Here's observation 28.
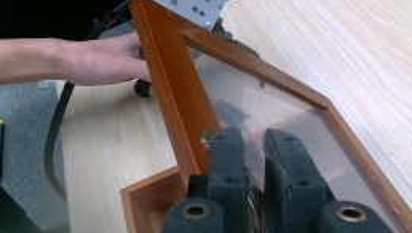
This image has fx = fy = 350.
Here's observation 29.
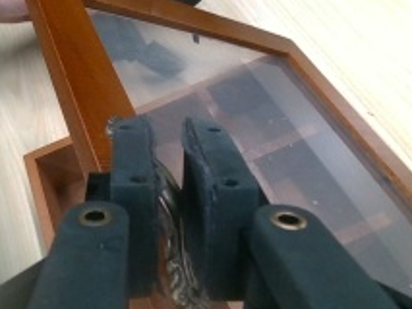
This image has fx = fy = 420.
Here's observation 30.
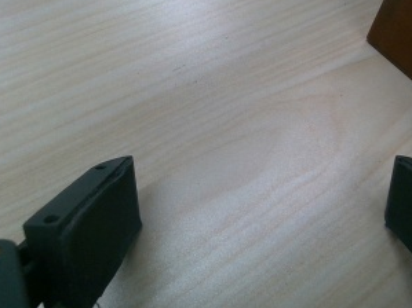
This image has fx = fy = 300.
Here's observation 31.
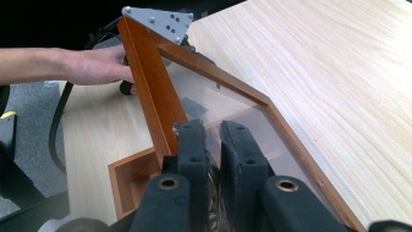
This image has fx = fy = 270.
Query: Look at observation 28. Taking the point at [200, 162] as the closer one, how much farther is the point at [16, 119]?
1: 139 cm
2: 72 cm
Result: 1
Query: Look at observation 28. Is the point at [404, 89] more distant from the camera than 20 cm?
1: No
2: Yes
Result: 2
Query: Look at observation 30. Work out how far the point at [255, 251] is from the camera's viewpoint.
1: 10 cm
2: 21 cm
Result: 1
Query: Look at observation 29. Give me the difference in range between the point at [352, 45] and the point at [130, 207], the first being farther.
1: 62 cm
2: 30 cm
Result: 2
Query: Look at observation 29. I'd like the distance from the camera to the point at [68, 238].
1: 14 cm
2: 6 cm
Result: 2
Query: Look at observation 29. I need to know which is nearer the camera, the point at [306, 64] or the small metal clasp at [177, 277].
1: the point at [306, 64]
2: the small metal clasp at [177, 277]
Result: 2
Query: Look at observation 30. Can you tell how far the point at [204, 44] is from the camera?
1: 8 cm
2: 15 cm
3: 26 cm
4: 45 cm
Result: 2
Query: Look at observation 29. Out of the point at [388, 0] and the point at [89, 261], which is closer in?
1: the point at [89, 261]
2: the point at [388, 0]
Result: 1
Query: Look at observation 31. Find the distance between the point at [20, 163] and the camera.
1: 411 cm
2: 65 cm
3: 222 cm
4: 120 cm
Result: 4
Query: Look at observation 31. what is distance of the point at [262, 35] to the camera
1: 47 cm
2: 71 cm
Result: 1
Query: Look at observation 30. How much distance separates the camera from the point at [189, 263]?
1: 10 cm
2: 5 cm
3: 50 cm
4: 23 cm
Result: 1
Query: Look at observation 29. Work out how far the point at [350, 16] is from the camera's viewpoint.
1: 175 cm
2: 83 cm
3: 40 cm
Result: 3
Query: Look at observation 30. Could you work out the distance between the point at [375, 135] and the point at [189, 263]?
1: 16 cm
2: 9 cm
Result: 2
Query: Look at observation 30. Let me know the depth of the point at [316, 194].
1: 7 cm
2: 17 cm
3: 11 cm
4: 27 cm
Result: 3
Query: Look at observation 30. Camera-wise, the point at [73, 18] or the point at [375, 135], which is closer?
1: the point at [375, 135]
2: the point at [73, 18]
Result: 1
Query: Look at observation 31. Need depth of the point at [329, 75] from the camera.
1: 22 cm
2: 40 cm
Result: 2
